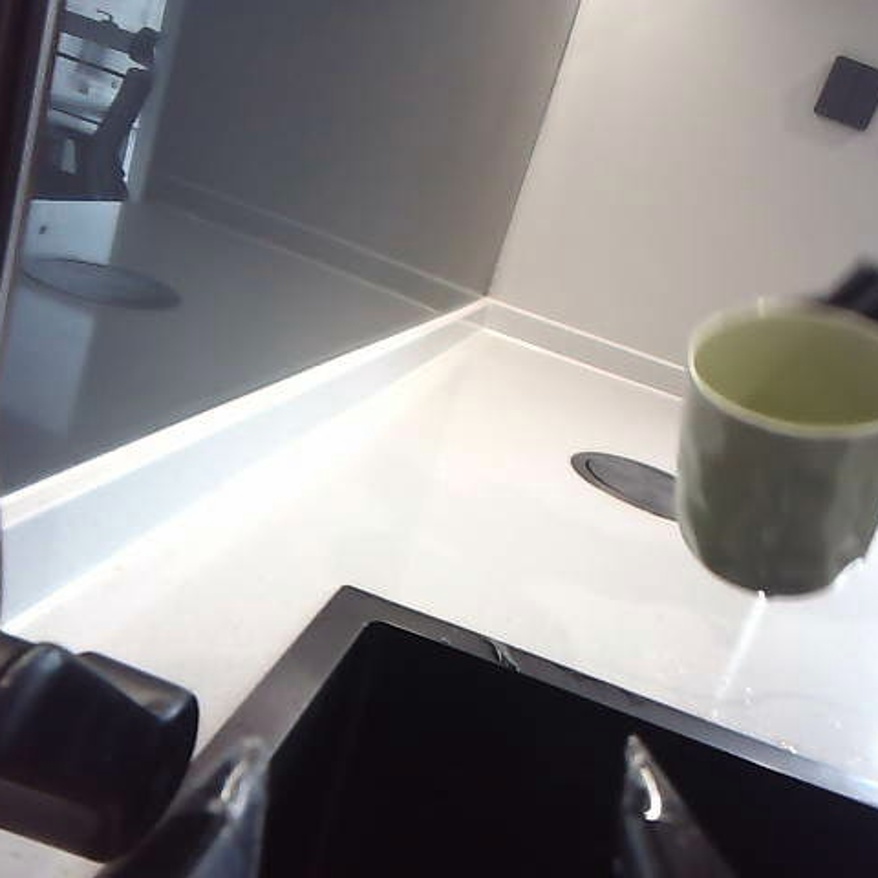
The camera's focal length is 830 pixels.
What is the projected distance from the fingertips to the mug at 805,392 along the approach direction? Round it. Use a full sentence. The mug at 805,392 lies ahead of the gripper tips, along the gripper axis, by 27 cm.
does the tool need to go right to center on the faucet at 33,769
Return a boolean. False
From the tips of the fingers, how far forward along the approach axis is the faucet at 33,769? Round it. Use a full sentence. The faucet at 33,769 lies ahead of the gripper tips, along the gripper axis, by 6 cm.
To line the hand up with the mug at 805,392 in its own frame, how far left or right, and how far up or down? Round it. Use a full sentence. Aligning the claw with the mug at 805,392 in gripper coordinates takes 13 cm to the right and 8 cm down.
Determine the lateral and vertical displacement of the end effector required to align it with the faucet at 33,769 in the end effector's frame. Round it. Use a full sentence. The sideways and vertical offset from the gripper's axis to the faucet at 33,769 is 10 cm to the left and 8 cm down.
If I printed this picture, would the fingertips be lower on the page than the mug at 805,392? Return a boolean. True.
